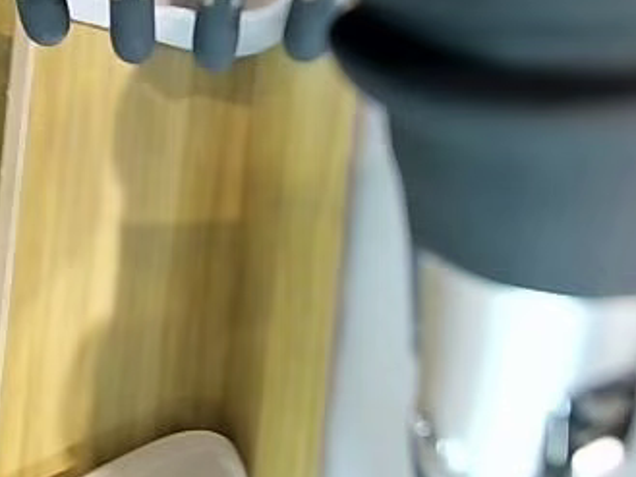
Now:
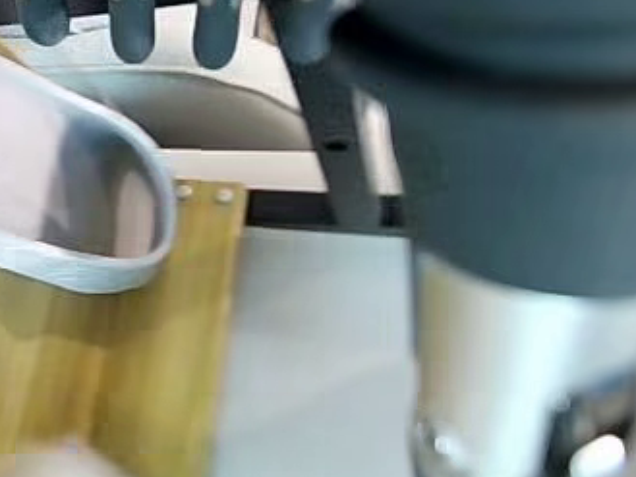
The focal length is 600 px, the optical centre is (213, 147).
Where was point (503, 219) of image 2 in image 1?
on the gripper
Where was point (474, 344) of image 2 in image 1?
on the gripper
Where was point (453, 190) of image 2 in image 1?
on the gripper
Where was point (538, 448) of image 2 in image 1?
on the gripper
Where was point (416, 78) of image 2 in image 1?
on the gripper
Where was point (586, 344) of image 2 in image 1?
on the gripper
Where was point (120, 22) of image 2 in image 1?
on the gripper
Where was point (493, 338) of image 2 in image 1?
on the gripper
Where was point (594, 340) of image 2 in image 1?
on the gripper
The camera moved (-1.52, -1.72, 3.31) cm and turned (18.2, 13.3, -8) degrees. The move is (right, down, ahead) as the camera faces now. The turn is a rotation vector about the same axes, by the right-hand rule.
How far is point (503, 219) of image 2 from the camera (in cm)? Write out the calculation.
Same point in image 1: it moves with the camera, so can't triangulate
Depth by eye ≈ 6.3 cm
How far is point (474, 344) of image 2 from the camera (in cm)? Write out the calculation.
Same point in image 1: it moves with the camera, so can't triangulate
Depth by eye ≈ 7.8 cm
